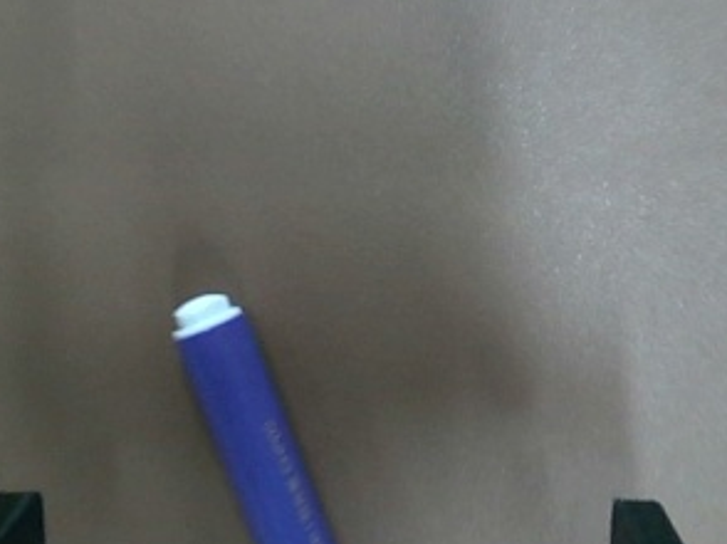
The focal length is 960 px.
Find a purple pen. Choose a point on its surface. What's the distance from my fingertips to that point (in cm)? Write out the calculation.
Where the fingertips would meet: at (330, 519), depth ≈ 16.4 cm
Purple pen: at (221, 354), depth ≈ 20.8 cm
Forward = object depth - fingertip depth = 20.8 - 16.4 = 4.4 cm
Right of the fingertips ≈ -2.7 cm
Down from the fingertips ≈ -1.9 cm
Distance = sqrt(forward^2 + right^2 + down^2) = sqrt(4.4^2 + (-2.7)^2 + (-1.9)^2) = 5.5 cm
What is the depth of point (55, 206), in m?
0.21
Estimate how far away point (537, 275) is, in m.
0.21
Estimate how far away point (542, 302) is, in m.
0.21
